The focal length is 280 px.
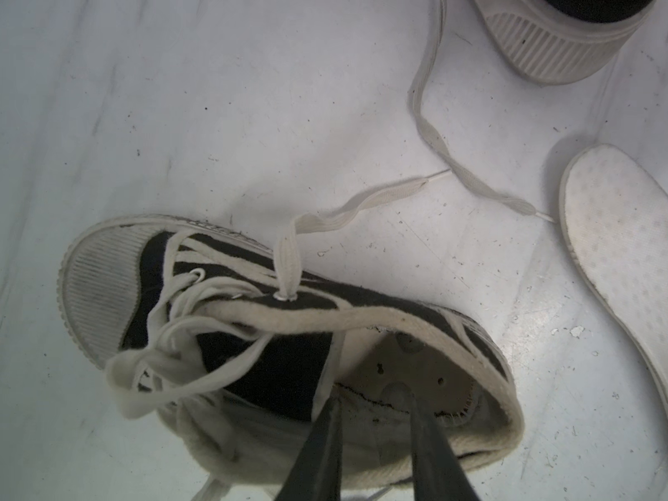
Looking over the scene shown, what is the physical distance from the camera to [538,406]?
0.166 metres

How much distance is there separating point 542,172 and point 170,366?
0.721 feet

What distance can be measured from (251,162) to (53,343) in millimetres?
156

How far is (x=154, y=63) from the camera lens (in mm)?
191

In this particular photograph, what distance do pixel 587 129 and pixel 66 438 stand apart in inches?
14.73

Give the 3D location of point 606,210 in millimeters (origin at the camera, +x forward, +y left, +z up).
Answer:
(157, -171, 24)

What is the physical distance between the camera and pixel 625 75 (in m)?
0.166

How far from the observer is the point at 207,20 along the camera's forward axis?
0.189 metres

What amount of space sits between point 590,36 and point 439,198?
0.366 ft

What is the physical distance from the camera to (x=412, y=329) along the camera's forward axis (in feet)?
0.341

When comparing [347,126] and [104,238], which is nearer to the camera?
[104,238]

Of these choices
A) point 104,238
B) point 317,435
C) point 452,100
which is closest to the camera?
point 317,435

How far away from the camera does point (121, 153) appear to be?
0.191 m

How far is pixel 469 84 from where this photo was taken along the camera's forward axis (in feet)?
0.573

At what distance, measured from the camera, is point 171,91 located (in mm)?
190

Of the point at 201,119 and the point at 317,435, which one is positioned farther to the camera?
the point at 201,119

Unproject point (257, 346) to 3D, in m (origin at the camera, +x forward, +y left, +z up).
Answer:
(0.100, 0.025, -0.031)

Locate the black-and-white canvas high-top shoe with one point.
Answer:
(259,372)
